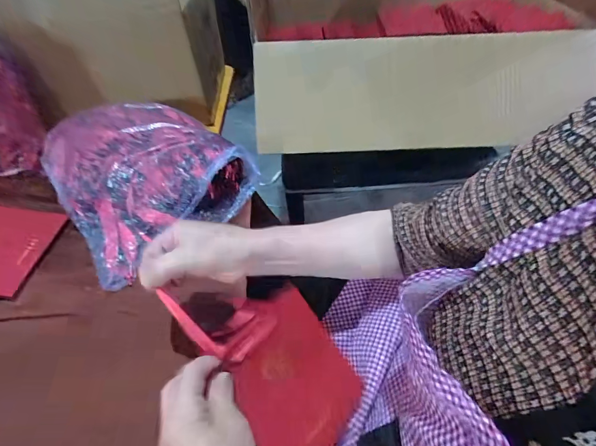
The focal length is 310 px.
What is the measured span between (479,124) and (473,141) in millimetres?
50

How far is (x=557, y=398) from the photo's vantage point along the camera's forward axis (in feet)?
0.556

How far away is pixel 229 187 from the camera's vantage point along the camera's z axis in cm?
52.9

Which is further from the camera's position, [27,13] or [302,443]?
[27,13]

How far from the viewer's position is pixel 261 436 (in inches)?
11.12

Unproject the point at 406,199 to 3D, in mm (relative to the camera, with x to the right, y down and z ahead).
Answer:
(251, -55, 720)

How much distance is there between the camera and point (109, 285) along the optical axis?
0.424 metres

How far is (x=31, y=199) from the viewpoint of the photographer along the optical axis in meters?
0.544

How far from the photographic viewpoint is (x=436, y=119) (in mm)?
790

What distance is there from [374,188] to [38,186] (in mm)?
668

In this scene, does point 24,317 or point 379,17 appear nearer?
point 24,317

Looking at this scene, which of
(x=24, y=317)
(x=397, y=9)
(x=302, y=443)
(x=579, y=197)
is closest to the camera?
(x=579, y=197)

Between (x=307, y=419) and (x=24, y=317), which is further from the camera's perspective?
(x=24, y=317)

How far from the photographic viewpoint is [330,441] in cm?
31.7

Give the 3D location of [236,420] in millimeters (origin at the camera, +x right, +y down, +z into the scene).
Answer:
(-48, 154, 243)

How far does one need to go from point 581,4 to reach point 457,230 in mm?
568

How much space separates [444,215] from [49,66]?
0.875 meters

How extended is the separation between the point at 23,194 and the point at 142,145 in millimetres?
268

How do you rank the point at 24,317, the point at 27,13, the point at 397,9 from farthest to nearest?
the point at 397,9
the point at 27,13
the point at 24,317

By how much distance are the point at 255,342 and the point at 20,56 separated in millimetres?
822

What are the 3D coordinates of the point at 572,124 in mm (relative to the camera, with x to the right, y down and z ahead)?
(182, -66, 207)

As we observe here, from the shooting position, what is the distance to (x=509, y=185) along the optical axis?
0.245m

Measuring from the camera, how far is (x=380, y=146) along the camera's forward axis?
2.817 ft
